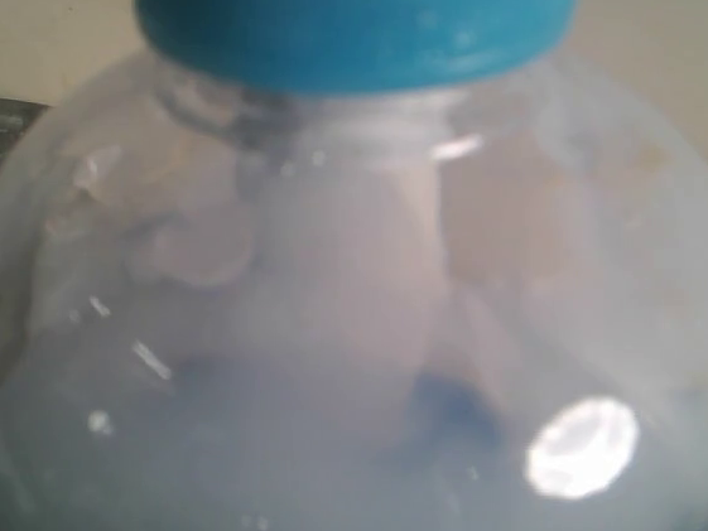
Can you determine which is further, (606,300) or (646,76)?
(646,76)

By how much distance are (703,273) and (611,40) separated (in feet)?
0.54

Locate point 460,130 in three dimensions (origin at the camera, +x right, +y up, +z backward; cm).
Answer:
(6.7, 8.6, -39.5)

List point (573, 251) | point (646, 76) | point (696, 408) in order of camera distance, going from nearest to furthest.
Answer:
point (696, 408), point (573, 251), point (646, 76)

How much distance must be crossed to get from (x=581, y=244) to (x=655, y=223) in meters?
0.07

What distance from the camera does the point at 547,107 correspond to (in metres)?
0.45

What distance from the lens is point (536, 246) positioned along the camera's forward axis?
14.30 inches

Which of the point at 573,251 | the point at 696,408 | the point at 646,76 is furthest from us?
the point at 646,76

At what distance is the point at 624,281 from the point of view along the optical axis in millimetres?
361

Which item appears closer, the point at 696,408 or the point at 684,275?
the point at 696,408

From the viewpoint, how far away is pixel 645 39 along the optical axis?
40.8 centimetres

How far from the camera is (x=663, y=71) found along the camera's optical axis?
41.4cm

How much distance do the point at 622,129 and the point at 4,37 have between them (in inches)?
16.29

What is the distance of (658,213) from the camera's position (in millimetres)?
410

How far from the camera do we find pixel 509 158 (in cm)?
40.0

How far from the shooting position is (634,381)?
0.31 metres

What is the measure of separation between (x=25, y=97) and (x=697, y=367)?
38.8cm

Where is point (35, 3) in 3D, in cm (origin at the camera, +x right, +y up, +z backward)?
(-20.6, 17.0, -39.7)

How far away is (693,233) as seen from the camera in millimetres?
405

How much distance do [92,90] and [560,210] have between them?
28.9cm

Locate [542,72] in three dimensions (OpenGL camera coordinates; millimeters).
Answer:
(135, 139, -450)
